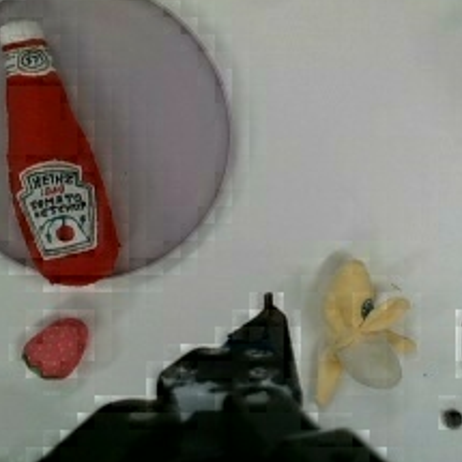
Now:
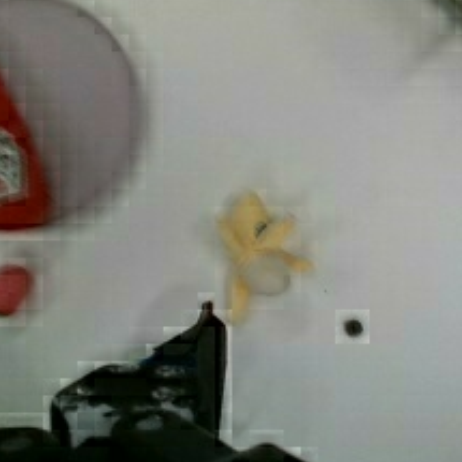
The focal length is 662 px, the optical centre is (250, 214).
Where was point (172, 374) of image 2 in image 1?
on the gripper
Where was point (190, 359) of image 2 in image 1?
on the gripper
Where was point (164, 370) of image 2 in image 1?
on the gripper
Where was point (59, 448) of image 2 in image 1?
on the gripper
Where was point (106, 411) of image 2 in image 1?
on the gripper
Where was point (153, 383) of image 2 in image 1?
on the gripper
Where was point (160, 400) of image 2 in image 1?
on the gripper
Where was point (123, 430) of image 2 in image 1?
on the gripper
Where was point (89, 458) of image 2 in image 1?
on the gripper
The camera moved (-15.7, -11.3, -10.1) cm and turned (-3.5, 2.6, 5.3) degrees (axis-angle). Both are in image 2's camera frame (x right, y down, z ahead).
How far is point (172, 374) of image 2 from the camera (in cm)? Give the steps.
In image 1: it moves with the camera, so can't triangulate
Estimated depth ≈ 12.2 cm
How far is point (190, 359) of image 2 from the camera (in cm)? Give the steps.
In image 1: it moves with the camera, so can't triangulate
Estimated depth ≈ 12.8 cm
